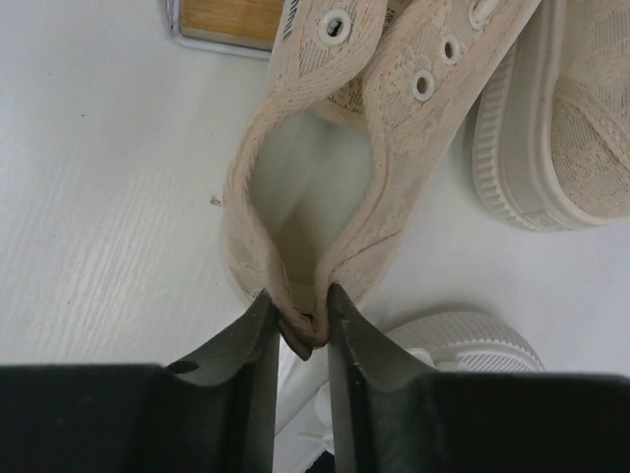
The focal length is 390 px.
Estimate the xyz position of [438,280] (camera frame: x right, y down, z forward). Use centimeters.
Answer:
(7.3, 2.4, 22.8)

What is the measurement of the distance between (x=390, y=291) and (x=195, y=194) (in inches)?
4.65

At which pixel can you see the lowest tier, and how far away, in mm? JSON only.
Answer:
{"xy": [227, 18], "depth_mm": 170}

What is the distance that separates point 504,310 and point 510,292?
0.041 feet

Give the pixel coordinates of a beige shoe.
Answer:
(306,197)

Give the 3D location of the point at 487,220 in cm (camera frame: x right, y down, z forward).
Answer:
(10.4, -1.2, 23.1)

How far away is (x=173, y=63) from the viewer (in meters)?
0.18

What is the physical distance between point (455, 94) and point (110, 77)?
148 millimetres

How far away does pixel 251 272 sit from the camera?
0.14 metres

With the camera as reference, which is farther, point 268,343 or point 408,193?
point 408,193

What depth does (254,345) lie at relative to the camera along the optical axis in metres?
0.09

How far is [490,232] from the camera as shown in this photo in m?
0.23

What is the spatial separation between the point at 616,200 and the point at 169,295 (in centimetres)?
20.6

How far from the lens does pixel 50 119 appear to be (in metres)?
0.17

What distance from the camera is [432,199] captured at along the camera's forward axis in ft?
0.72

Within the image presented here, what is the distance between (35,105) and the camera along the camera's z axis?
16.6 centimetres

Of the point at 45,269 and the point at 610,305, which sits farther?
the point at 610,305

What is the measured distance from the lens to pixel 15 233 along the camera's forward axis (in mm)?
169
